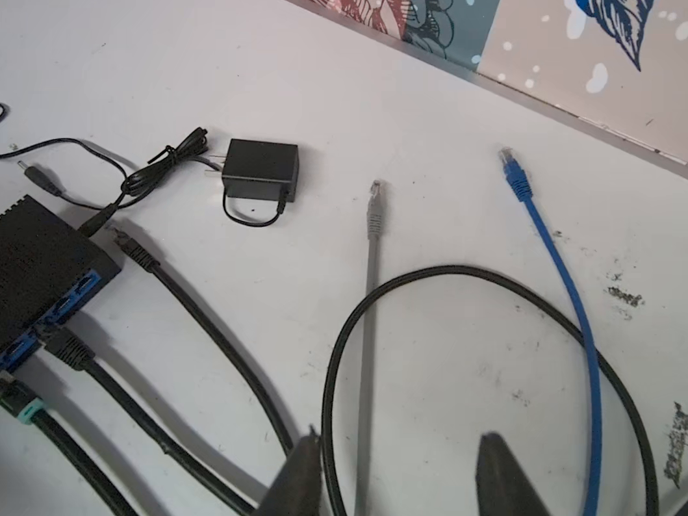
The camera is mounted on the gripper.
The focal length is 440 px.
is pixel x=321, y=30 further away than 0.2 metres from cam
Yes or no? Yes
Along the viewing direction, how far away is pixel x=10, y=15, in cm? Roughly 41.3 centimetres.
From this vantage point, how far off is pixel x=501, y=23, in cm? Roughly 38.8 centimetres from the viewpoint.
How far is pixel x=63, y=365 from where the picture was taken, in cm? Somewhere near 28.4 centimetres.
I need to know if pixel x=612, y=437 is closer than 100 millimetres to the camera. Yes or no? No
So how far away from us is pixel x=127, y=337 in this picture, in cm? Approximately 29.1 centimetres.
